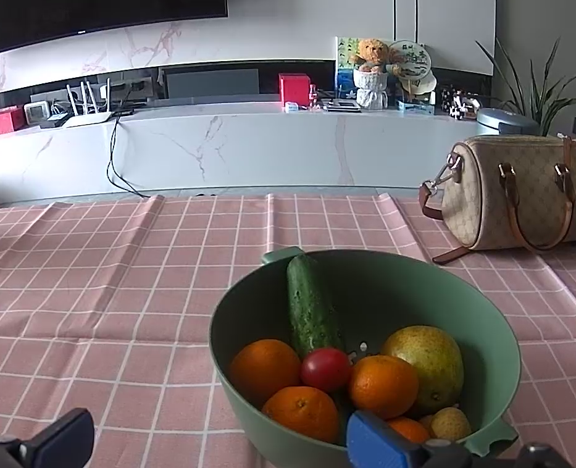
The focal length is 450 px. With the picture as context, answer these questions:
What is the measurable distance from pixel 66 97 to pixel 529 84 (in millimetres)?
2129

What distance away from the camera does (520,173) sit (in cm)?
50.9

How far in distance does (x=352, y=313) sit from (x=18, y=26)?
6.424 ft

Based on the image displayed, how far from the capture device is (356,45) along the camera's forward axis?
1.826m

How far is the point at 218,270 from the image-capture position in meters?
0.483

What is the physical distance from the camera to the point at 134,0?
5.303ft

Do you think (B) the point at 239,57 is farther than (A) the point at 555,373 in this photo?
Yes

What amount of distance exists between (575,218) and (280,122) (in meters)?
1.355

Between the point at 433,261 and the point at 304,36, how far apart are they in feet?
5.188

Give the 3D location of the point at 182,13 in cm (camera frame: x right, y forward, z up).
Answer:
(-38.3, 166.2, 89.2)

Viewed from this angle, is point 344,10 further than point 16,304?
Yes

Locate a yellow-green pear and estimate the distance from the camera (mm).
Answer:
[429,358], 276 mm

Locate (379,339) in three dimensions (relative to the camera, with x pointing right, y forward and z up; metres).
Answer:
(0.075, 0.363, -0.083)

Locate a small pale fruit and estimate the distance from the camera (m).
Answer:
[451, 423], 0.244 m

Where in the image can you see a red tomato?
[326, 370]

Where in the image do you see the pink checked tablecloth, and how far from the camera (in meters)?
(105, 310), 0.411 meters

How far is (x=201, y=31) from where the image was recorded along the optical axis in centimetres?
179.2

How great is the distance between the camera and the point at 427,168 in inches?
72.52

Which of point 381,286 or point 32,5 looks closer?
point 381,286

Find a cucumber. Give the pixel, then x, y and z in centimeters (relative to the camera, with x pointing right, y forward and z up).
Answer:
[312, 303], at (1.7, 30.7, -4.6)

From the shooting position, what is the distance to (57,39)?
1.733 meters

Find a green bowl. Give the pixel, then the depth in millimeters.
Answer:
(407, 278), 347 millimeters

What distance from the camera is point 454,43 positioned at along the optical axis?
1.853 metres
